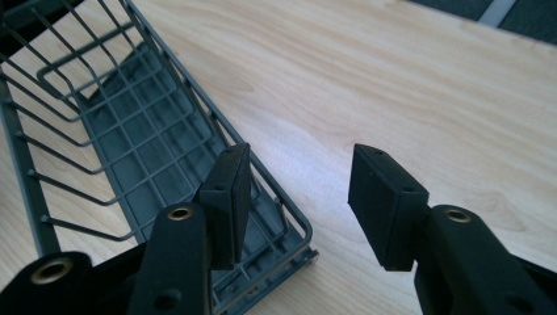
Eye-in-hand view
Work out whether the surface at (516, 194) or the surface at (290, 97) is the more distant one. The surface at (290, 97)
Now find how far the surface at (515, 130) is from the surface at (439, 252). 0.219m
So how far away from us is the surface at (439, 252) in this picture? 0.063m
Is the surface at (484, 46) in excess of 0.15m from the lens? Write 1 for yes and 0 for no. 1
